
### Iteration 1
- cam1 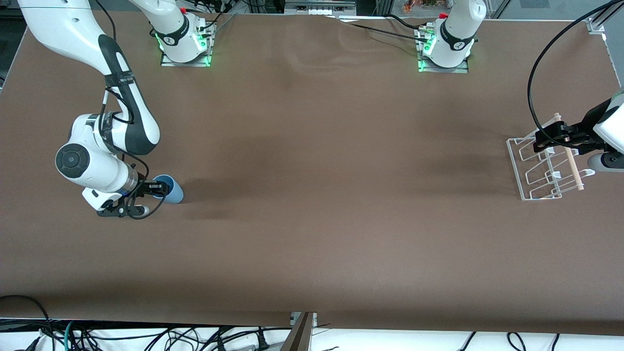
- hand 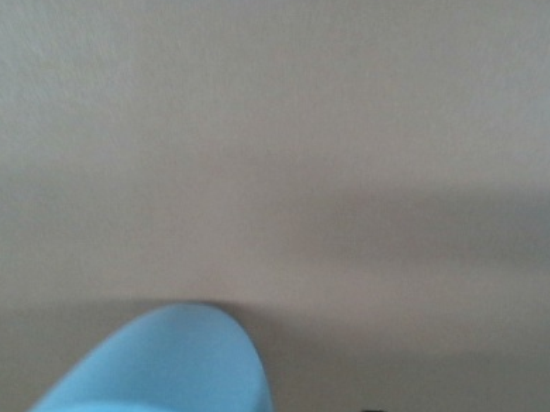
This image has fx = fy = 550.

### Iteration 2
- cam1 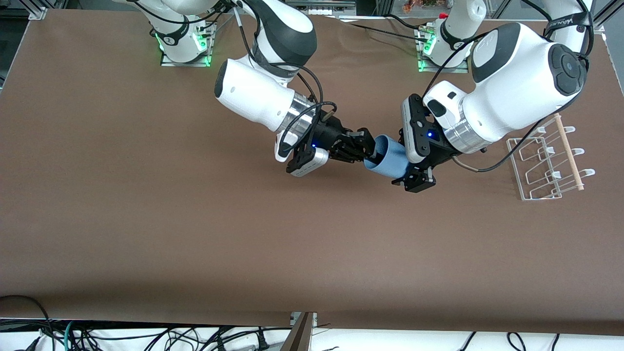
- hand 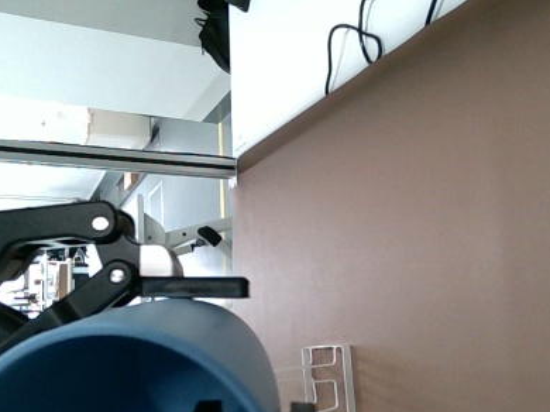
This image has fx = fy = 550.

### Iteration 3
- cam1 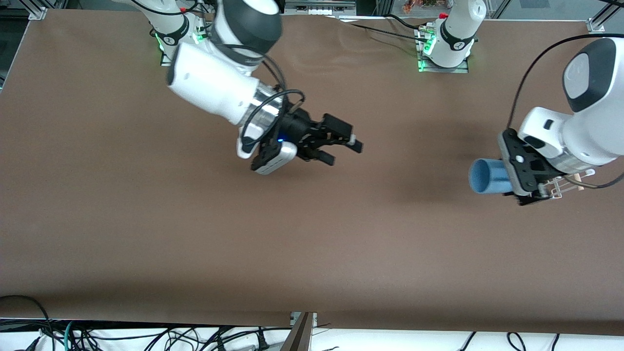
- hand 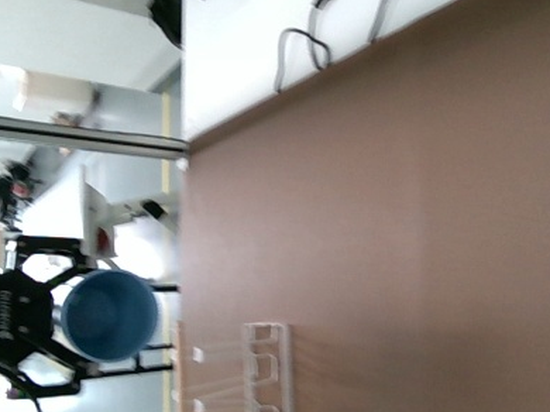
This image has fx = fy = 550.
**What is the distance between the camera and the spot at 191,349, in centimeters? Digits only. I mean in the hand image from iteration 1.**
15.9

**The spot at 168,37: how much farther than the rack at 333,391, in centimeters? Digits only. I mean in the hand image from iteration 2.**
188.5

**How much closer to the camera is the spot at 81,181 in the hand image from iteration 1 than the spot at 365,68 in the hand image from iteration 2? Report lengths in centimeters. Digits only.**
61.4

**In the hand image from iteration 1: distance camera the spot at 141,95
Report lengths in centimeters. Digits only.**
21.5

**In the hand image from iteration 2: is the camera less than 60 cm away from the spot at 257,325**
No

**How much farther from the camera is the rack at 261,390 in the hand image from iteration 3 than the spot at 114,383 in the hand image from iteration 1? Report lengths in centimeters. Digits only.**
84.2

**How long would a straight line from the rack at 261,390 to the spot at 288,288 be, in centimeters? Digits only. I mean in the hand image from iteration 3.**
20.1

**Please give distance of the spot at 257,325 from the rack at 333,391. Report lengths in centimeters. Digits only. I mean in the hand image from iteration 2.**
32.0

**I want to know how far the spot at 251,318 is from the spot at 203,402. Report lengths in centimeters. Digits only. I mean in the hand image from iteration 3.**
27.3

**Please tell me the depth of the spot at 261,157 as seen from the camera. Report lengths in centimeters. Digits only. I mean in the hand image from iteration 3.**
103.5

